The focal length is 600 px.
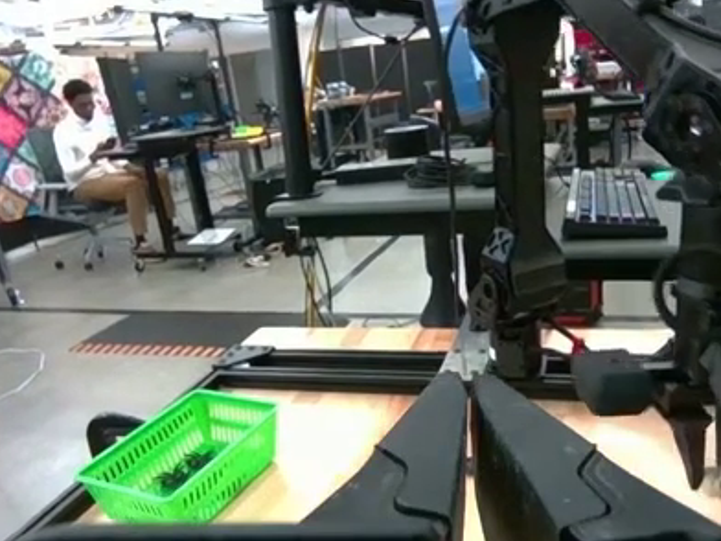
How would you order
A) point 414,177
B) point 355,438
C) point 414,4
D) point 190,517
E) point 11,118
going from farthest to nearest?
1. point 11,118
2. point 414,4
3. point 414,177
4. point 355,438
5. point 190,517

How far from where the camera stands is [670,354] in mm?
434

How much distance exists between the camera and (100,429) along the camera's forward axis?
637 mm

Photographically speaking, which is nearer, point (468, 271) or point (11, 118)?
point (468, 271)

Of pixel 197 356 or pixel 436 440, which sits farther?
pixel 197 356

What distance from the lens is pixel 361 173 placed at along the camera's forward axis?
3.870 feet

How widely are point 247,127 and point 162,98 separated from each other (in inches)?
29.63

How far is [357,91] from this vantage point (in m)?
5.57

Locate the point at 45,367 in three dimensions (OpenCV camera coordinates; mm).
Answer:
(-1591, 493, 3140)

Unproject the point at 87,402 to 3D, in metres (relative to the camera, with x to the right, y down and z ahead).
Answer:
(-1.194, 0.581, 2.704)

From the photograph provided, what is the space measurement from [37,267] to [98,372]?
2587 mm

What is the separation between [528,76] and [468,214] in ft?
1.39

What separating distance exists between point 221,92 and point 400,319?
2.54 meters

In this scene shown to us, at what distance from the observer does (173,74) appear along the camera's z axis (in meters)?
4.29

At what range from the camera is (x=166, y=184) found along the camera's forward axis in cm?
454.6

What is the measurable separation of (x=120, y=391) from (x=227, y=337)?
1.950 ft

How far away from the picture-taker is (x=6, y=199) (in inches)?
210.98

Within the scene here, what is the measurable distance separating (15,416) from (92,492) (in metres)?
2.53

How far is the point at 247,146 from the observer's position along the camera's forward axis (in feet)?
15.42

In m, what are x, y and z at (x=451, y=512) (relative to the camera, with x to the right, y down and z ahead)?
(0.009, 0.025, 0.059)

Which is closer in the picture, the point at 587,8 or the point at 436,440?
the point at 436,440

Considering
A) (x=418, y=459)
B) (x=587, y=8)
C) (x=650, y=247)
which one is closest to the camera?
(x=418, y=459)

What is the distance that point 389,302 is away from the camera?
323.1 cm
